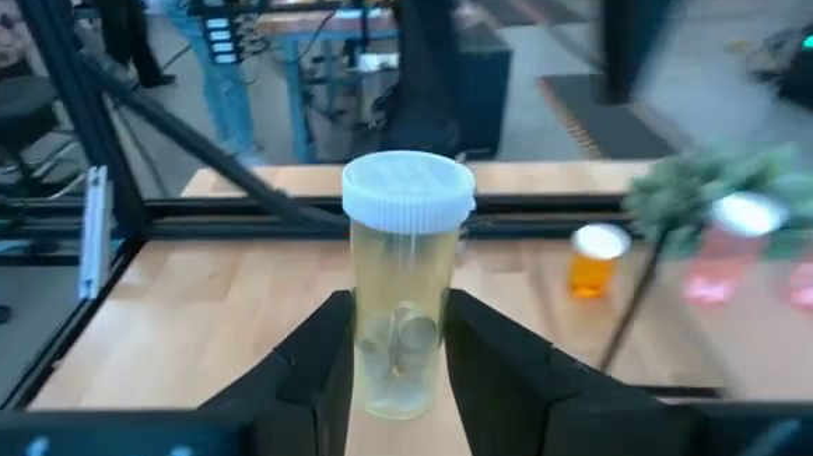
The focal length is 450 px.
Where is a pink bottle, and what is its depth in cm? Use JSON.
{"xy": [746, 213], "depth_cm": 23.4}
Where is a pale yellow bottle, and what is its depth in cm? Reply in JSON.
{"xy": [407, 186], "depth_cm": 9.1}
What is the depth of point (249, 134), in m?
2.409
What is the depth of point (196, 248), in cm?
57.3
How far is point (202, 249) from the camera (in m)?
0.570
